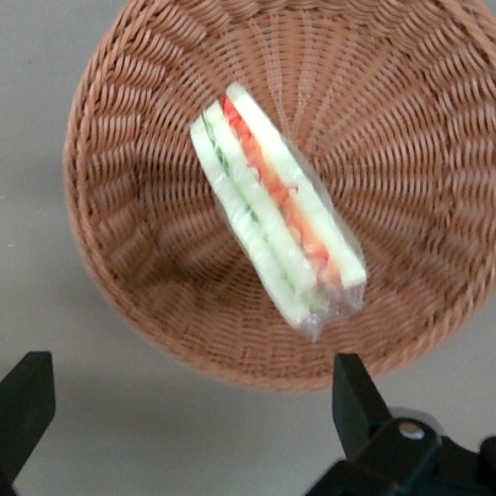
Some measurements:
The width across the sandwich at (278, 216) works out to 5.4 cm.
